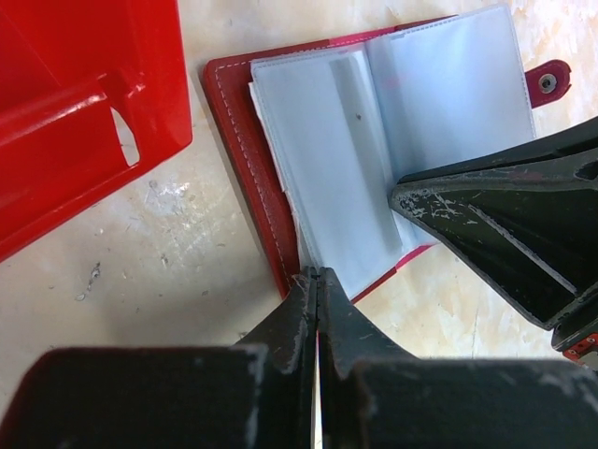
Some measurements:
Operator: Quick one: depth of point x=266, y=154?
Robot: 15 centimetres
Operator: Need depth of point x=504, y=259 from the camera.
Robot: 15 centimetres
Operator: Along the viewing direction, how far away is point x=347, y=344?
Robot: 8 centimetres
Operator: From where this photo was taken, how far away is point x=54, y=331?
Robot: 11 centimetres
Operator: the depth at point x=80, y=231?
Robot: 11 centimetres
Operator: How far off is point x=266, y=154 from point x=54, y=331?
Robot: 8 centimetres
Operator: Give the 3D distance separating point x=137, y=289 and point x=504, y=259.
Robot: 13 centimetres
